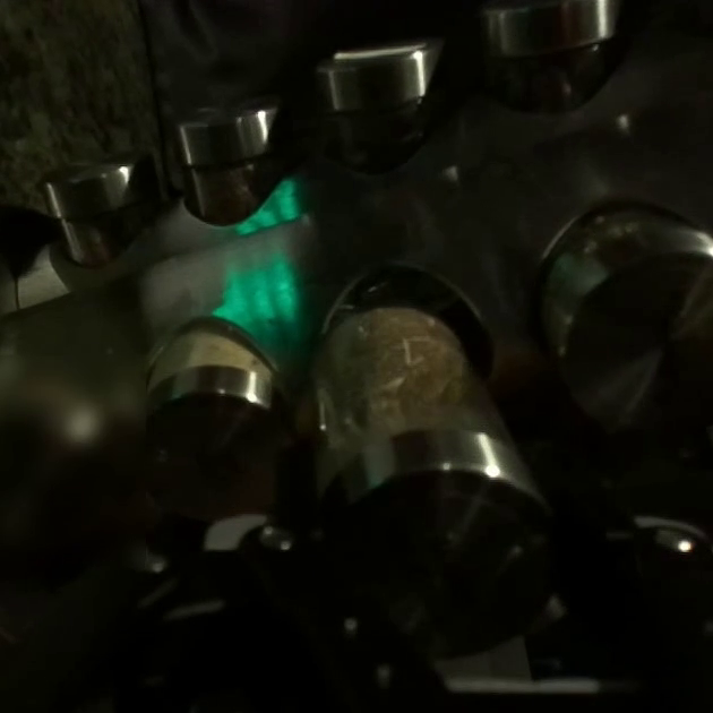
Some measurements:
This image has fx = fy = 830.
Input: how far away is the silver-lidded bottle at (104, 196) from the camera in this shot
[mm] Number only.
Output: 299
Input: How long is the silver cap at (370, 77) physically? [mm] Number only.
Output: 39
Input: Ignore everything else; how wide is the silver-lidded bottle at (104, 196)? [mm] Number only.
Output: 39
Input: Can the hand, opened 50 mm, get around the silver cap at (370, 77)? Return a boolean.
Output: True
